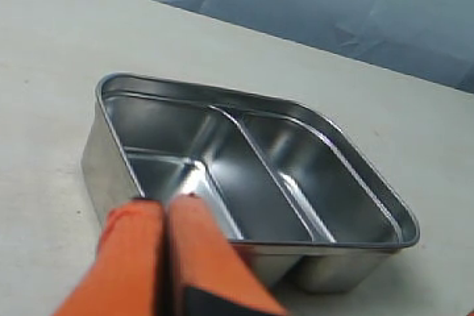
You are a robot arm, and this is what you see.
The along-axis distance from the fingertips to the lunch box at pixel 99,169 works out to 27 cm.
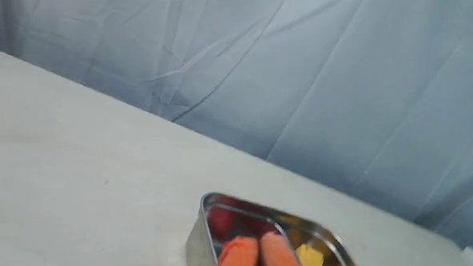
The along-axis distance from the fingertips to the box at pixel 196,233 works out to 27 cm.
